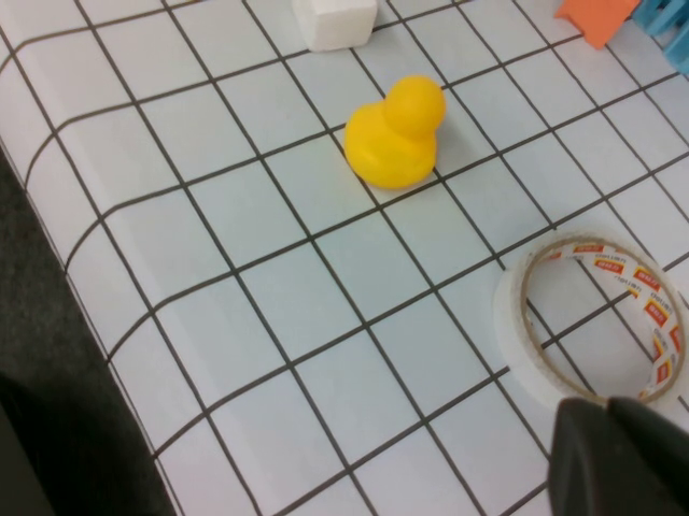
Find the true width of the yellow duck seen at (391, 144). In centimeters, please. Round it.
It's about 4 centimeters across.
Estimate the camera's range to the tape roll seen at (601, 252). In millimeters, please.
Close to 330 millimeters.
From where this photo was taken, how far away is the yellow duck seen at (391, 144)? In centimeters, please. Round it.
Depth: 31 centimeters.
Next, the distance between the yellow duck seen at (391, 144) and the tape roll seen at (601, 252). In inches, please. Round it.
Estimated: 5 inches.
